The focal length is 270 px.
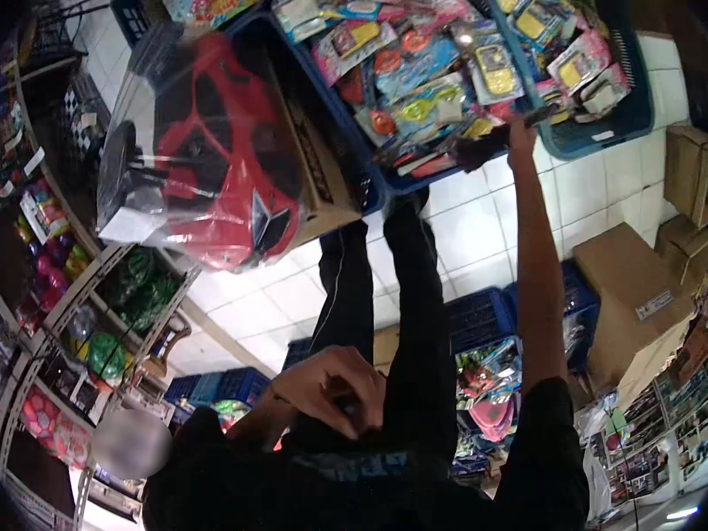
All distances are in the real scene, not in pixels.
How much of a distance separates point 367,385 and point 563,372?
0.771ft

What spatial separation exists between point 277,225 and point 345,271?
283 mm

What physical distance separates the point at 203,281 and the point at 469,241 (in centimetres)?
159.8

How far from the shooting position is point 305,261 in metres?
1.302

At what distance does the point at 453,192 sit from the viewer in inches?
38.47

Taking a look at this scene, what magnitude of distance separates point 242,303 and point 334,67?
4.689ft

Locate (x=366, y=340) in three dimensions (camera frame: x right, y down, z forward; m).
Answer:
(0.027, 0.169, 0.593)

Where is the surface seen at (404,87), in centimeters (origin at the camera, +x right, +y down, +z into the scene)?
(10.4, -37.2, 47.4)

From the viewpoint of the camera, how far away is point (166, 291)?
1069 millimetres

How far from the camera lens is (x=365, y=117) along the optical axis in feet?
1.861

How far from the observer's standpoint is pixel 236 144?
0.371m

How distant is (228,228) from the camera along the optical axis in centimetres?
38.6

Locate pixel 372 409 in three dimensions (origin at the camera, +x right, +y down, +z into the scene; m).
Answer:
(0.014, 0.112, 0.189)

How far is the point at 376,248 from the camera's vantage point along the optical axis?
1274 mm

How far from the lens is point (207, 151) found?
35.5 cm

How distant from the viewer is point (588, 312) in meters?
1.022
